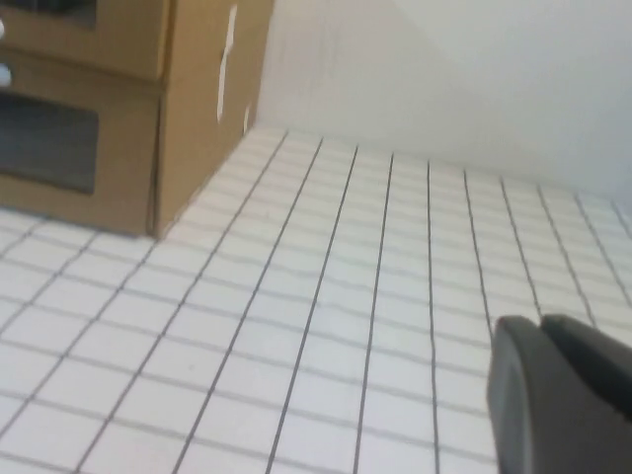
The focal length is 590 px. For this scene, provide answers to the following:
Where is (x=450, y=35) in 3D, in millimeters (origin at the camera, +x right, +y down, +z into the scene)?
(162, -238, 684)

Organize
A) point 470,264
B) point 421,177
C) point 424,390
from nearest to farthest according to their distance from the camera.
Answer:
point 424,390 → point 470,264 → point 421,177

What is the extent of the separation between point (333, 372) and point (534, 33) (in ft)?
1.573

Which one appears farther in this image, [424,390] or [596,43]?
[596,43]

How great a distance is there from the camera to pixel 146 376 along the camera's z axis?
1.219ft

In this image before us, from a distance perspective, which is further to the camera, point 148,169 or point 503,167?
point 503,167

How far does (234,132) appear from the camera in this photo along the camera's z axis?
66.9 cm

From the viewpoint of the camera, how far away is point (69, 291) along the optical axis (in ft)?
1.407

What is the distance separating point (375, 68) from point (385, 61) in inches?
0.56

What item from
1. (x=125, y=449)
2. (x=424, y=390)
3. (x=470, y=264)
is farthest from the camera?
(x=470, y=264)

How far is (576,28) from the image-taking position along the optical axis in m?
0.659

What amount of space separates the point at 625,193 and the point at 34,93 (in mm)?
665

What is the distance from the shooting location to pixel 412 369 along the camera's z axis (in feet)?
1.372

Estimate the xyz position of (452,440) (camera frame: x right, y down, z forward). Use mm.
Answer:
(89, 122, 370)

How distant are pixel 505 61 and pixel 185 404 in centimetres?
54.1

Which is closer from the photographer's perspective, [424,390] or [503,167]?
[424,390]

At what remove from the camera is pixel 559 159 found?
0.735 meters

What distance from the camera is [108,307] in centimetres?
42.1

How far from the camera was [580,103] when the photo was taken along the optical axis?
2.293ft

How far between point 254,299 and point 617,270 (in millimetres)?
377

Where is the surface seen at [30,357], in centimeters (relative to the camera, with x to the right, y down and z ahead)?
(-17.0, 7.0, 36.9)

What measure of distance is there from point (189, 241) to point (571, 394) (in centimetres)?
45.6

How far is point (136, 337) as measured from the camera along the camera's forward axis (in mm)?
400
